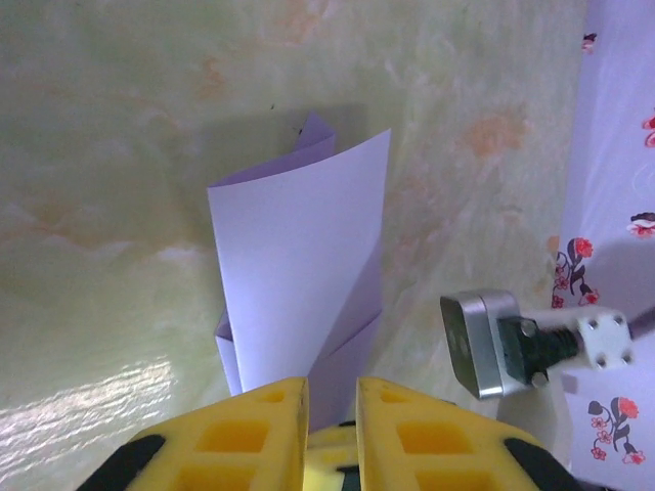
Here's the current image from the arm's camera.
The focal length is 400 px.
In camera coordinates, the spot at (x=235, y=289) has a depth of 141 millimeters.
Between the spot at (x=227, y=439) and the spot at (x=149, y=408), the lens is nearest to the spot at (x=227, y=439).
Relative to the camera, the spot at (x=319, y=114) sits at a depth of 172 millimeters.
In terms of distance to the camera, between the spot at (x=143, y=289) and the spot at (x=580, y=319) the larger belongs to the spot at (x=580, y=319).
